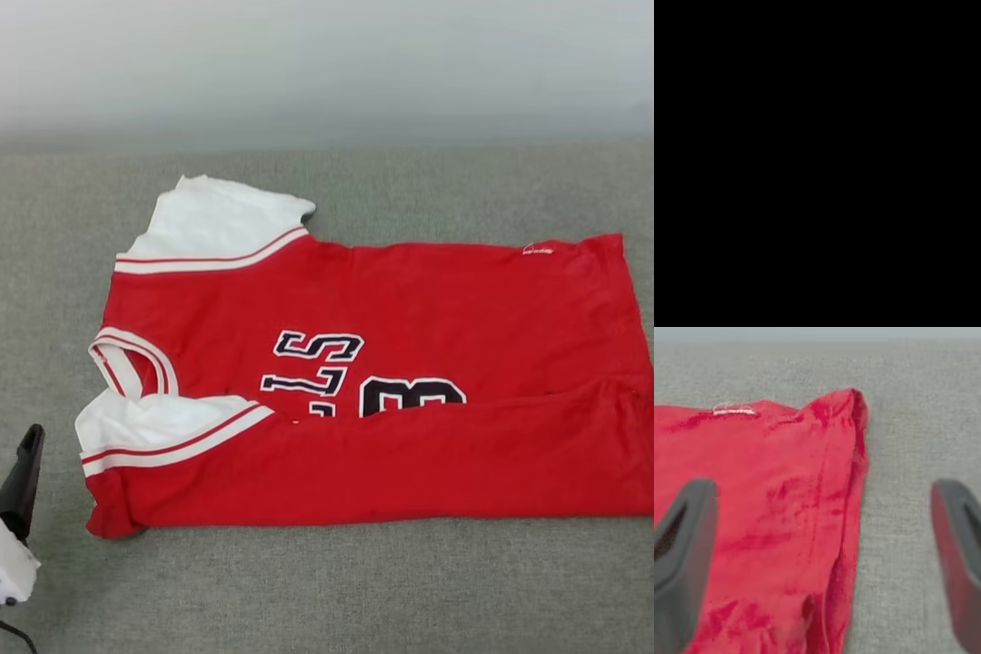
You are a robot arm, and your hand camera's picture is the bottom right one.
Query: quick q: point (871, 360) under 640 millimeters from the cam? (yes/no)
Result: Yes.
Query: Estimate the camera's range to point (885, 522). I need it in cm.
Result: 24.5 centimeters.
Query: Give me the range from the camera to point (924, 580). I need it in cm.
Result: 22.1 centimeters.
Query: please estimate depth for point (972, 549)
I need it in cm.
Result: 8.8 centimeters.
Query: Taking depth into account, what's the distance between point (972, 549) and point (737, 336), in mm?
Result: 526 millimeters.
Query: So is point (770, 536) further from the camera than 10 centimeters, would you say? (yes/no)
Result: Yes.
